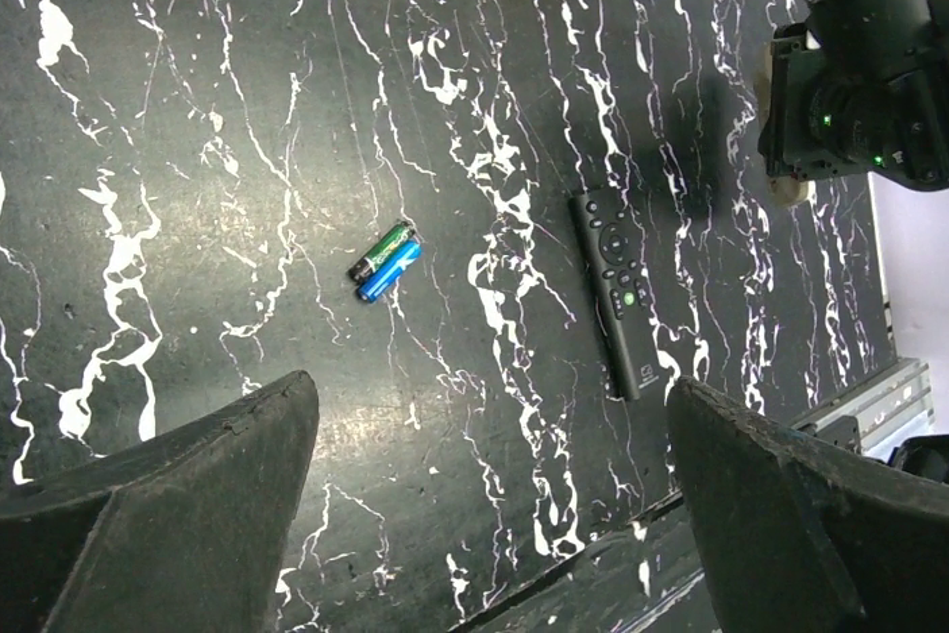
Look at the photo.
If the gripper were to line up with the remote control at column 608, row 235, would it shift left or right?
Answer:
right
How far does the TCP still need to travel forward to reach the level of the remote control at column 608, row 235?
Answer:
approximately 0.22 m
